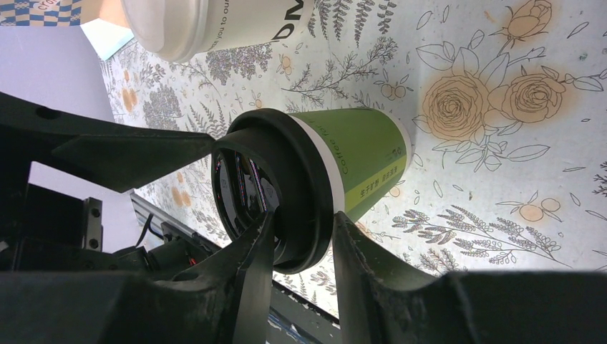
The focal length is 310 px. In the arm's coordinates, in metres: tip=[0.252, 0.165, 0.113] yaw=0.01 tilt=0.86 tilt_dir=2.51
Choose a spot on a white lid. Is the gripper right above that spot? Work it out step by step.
White lid: pixel (165, 21)
Going straight down, the gripper lands at: (395, 164)
Offset right in the picture ≈ -0.093 m
Offset up in the picture ≈ 0.088 m
Picture right, in the arm's axes = (cos(yaw), sin(yaw)) = (cos(0.01), sin(0.01)) = (1.000, 0.010)
Picture up, in the arm's axes = (-sin(yaw), cos(yaw)) = (-0.010, 1.000)
Move = offset right * picture right + offset up * picture up = -0.093 * (1.000, 0.010) + 0.088 * (-0.010, 1.000) = (-0.094, 0.087) m
New position = tip + move = (0.252, 0.165) + (-0.094, 0.087) = (0.158, 0.252) m
Distance to move = sqrt((-0.094)^2 + 0.087^2) = 0.128 m
Lined up (within 0.02 m)? 0.128 >= 0.02, so no
